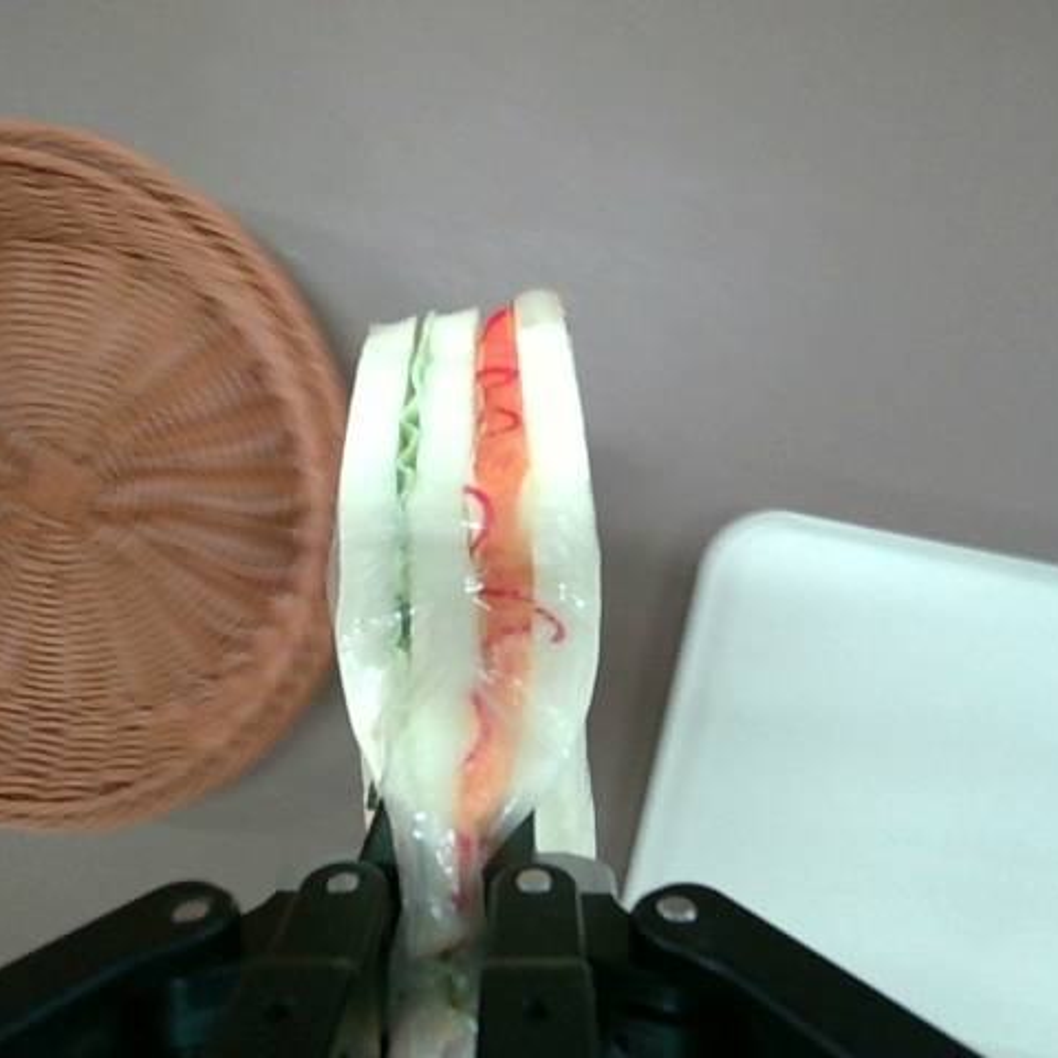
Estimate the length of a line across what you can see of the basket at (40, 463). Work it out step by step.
Actual size ≈ 28.3 cm
Edges: (81, 135), (81, 829)
Apparent size = 829 - 135 = 694 px
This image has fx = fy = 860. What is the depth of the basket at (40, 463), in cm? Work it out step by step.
Depth = focal length × actual size / apparent size = 860 × 28.3 / 694 = 35.1 cm
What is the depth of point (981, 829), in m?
0.411
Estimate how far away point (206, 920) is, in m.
0.106
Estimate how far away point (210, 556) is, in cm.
38.9
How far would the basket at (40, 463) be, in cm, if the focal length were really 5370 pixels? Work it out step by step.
Depth = focal length × actual size / apparent size = 5370 × 28.3 / 694 = 219.0 cm
